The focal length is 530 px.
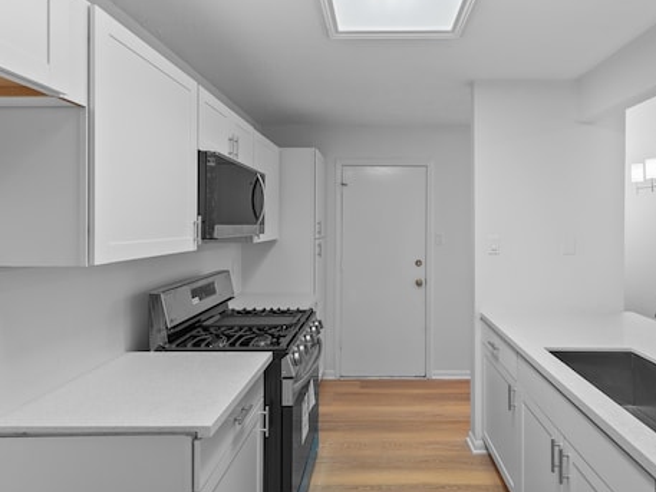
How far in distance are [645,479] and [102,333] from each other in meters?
1.88

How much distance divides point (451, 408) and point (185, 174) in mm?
2842

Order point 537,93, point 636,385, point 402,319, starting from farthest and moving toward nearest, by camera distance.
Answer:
point 402,319
point 537,93
point 636,385

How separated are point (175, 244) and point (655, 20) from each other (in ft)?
7.35

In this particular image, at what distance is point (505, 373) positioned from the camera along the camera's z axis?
2627mm

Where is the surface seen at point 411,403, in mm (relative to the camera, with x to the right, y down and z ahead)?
(661, 1241, 4153)

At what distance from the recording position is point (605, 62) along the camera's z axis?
276 cm

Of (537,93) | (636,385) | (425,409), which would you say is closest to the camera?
(636,385)

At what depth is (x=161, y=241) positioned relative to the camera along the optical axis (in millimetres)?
1925

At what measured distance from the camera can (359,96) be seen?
3.68 meters

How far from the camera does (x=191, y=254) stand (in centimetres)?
316

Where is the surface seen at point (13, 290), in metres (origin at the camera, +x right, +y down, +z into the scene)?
(-0.91, 0.13, 1.64)

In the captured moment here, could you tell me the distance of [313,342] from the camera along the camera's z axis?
288cm

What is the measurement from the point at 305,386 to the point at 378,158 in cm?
270

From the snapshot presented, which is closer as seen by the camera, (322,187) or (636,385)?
(636,385)

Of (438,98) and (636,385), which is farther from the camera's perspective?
(438,98)

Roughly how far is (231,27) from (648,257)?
20.7ft

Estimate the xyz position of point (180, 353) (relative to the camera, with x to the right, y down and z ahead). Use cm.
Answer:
(-61, 45, 230)

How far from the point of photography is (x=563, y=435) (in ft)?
5.79

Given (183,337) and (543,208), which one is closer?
(183,337)

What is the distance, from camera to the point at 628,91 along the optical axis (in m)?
2.52

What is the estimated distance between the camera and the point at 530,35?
242 centimetres

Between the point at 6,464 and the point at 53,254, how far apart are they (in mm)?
567
